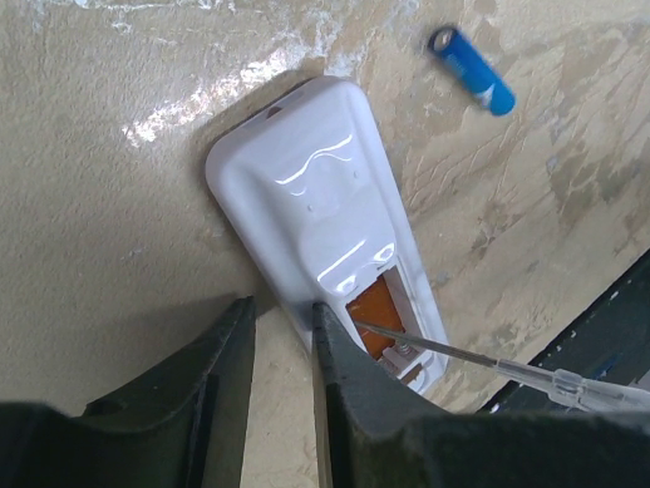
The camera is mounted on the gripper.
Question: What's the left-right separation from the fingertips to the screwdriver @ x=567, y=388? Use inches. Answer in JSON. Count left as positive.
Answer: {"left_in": -3.3}

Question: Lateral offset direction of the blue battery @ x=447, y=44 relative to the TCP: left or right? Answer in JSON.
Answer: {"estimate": "right"}

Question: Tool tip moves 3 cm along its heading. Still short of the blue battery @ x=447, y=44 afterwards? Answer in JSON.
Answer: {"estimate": true}

